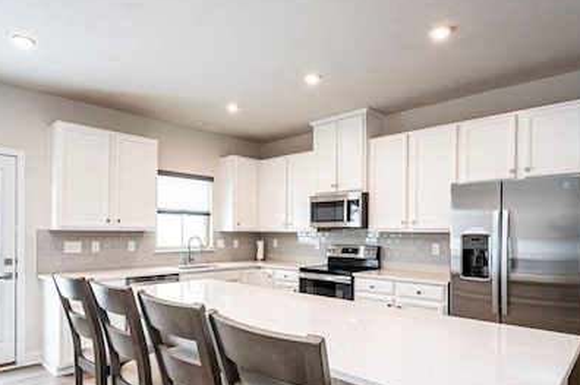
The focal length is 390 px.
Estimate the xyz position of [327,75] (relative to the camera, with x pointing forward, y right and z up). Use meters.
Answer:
(3.54, 0.31, 1.00)

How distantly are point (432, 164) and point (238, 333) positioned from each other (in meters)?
3.31

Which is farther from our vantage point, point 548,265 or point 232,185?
point 232,185

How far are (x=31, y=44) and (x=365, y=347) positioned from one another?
3.11m

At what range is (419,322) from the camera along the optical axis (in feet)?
5.69

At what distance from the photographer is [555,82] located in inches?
142

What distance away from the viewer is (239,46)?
9.84ft

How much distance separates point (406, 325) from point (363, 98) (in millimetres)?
2889

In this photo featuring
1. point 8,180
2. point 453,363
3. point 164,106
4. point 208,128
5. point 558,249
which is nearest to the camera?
point 453,363

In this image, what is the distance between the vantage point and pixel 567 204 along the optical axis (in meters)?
2.81

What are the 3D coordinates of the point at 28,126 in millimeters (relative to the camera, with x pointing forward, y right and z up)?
(3758, -2539, 625)

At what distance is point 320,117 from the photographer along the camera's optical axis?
4774 millimetres

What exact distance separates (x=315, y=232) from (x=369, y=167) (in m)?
1.33

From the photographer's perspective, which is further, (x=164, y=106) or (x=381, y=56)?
(x=164, y=106)

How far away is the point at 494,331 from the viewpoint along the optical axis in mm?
1606

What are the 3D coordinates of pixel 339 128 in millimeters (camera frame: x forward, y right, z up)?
(4615, 550, 714)

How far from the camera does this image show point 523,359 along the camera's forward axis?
4.09ft

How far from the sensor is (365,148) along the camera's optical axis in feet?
14.3

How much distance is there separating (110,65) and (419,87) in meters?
2.73

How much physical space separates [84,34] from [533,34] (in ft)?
10.1

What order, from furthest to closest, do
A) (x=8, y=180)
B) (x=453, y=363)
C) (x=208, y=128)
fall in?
(x=208, y=128) > (x=8, y=180) > (x=453, y=363)

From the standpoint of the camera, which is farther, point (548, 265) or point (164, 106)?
point (164, 106)

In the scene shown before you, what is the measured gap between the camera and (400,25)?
8.92 ft
